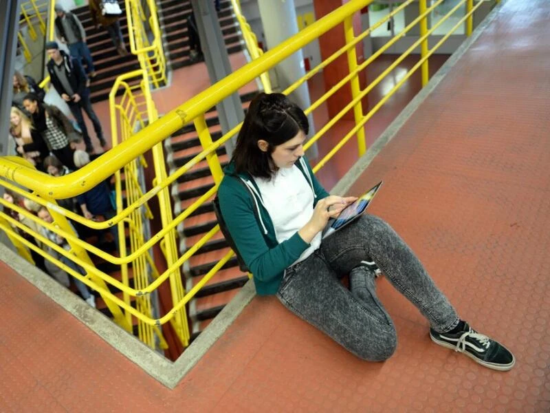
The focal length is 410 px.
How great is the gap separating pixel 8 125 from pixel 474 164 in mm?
3366

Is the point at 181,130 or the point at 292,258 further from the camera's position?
the point at 181,130

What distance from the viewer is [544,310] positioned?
1.70m

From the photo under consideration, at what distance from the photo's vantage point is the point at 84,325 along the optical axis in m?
2.14

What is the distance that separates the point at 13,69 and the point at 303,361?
3.20 metres

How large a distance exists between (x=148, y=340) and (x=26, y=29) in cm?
884

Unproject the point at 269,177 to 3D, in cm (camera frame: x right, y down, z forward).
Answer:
(-2, -12, 167)

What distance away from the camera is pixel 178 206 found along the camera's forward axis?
20.8ft

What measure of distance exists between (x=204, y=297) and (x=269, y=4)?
4.90m

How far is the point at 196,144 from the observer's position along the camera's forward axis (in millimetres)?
6785

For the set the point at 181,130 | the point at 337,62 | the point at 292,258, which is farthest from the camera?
the point at 337,62

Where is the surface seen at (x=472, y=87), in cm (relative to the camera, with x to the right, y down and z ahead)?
(166, -100, 343)

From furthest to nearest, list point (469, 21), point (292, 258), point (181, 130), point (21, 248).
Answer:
point (181, 130) > point (469, 21) > point (21, 248) > point (292, 258)

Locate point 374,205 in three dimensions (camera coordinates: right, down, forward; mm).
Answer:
(598, -6, 2461)

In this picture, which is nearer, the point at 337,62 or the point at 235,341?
the point at 235,341

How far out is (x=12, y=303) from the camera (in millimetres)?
2457

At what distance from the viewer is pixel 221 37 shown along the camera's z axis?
5.45m

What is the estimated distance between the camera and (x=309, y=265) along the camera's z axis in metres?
1.75

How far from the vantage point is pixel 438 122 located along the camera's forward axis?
307cm

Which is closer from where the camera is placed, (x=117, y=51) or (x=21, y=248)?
(x=21, y=248)

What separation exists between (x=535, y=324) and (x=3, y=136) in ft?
11.6

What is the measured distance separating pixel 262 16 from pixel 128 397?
6.75 metres

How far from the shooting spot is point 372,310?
1.65 metres
